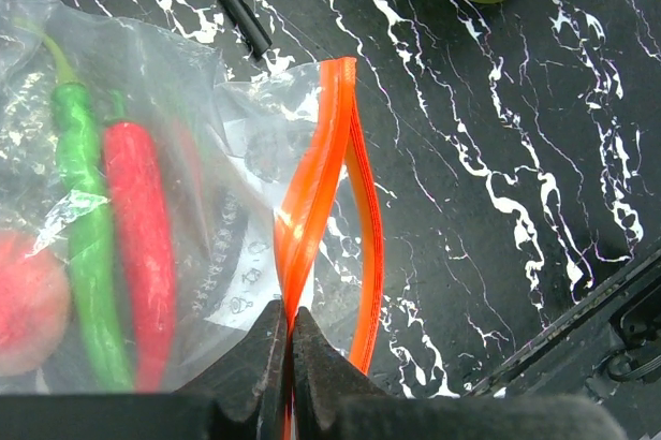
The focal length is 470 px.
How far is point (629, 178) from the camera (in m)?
0.401
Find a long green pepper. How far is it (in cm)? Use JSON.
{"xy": [71, 100], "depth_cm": 27.2}
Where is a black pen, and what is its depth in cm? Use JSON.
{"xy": [245, 23], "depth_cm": 29.9}
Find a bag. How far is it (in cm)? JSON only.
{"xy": [108, 202], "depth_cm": 26.8}
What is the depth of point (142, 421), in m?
0.034
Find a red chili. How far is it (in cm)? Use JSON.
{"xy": [131, 160], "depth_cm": 27.4}
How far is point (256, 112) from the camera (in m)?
0.308
